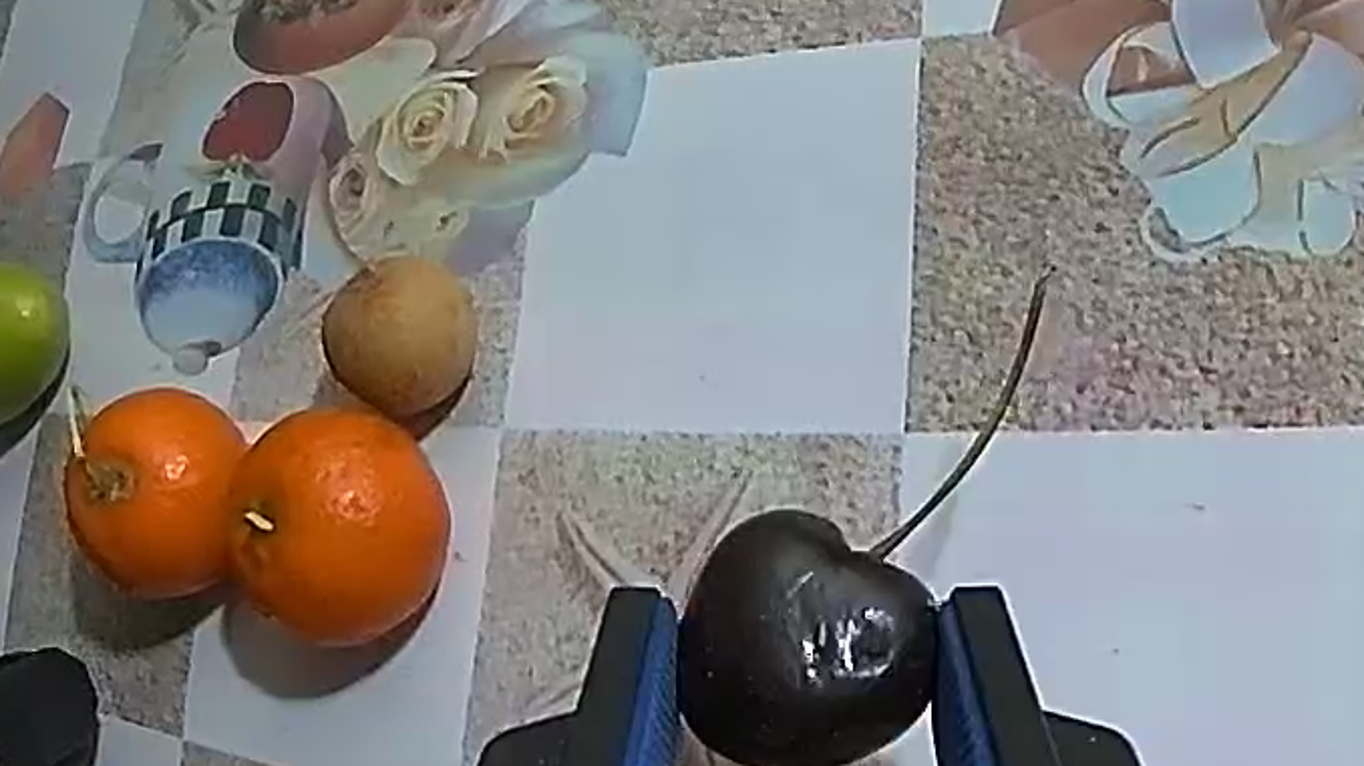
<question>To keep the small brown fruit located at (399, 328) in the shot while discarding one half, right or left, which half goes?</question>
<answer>right</answer>
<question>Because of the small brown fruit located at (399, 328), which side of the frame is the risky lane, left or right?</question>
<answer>left</answer>
